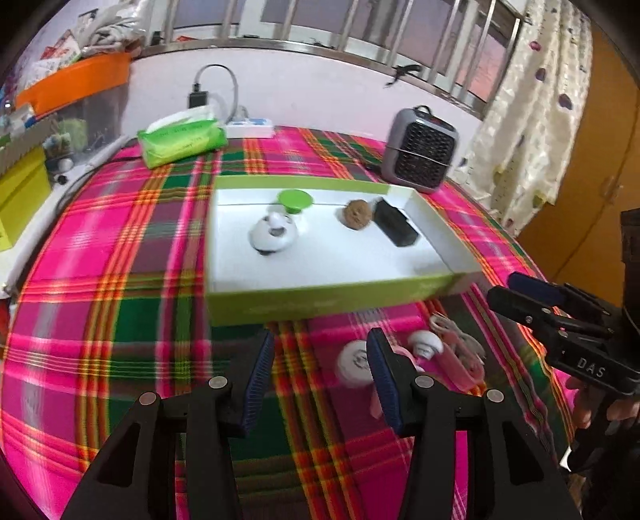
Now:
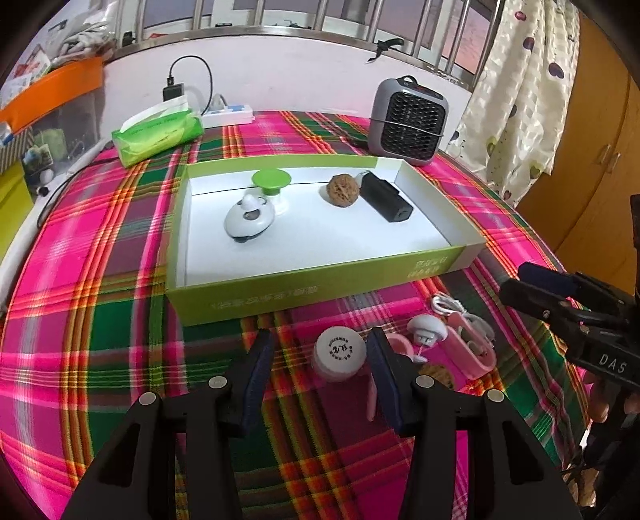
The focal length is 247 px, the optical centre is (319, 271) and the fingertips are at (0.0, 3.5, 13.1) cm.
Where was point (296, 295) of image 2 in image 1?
[315, 307]
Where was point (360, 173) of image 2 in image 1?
[374, 199]
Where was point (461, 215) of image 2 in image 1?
[462, 244]
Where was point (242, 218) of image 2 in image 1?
[268, 234]
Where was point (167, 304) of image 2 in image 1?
[194, 305]
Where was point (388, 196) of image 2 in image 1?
[397, 222]
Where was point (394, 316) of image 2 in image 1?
[397, 331]
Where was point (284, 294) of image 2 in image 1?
[304, 305]
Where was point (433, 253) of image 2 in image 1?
[435, 278]
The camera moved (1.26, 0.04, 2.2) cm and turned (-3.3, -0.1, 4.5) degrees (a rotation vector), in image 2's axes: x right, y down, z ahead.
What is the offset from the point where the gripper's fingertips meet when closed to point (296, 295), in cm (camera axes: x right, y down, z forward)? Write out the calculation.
In image 1: (315, 307)
Lens distortion: small
Without the rotation = (315, 307) rotated by (3.3, 0.1, -4.5) degrees = (318, 293)
Shift in x = 318 - 296 = 22 px
Pixels from centre = 318 - 319 = -1 px
Depth = (focal length × move right - pixels from centre × move ahead) / shift = (247 × 1.26 - (-1) × 2.2) / 22 = (311.22 - (-2.2)) / 22 = 313.42 / 22 = 14.2 cm
Right of the camera = (x - centre x) × depth / focal length = (296 - 319) × 14.2 / 247 = -1.3 cm
Down from the camera = (y - centre y) × depth / focal length = (295 - 271) × 14.2 / 247 = 1.4 cm
Offset = (right, down, depth) - fingertips = (-1.3, 1.4, 14.2) - (0.0, 3.5, 13.1) = (-1.3, -2.1, 1.1) cm
Would closing now pinch that exact spot? no
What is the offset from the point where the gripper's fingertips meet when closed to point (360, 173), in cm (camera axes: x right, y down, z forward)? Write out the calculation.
In image 1: (374, 199)
Lens distortion: small
Without the rotation = (374, 199) rotated by (3.3, 0.1, -4.5) degrees = (369, 179)
Shift in x = 369 - 360 = 9 px, too small to triangulate
Depth ≈ 24.4 cm
Right of the camera ≈ 4.3 cm
Down from the camera ≈ -10.4 cm
Offset = (right, down, depth) - fingertips = (4.3, -10.4, 24.4) - (0.0, 3.5, 13.1) = (4.3, -13.9, 11.3) cm
Would closing now pinch that exact spot? no
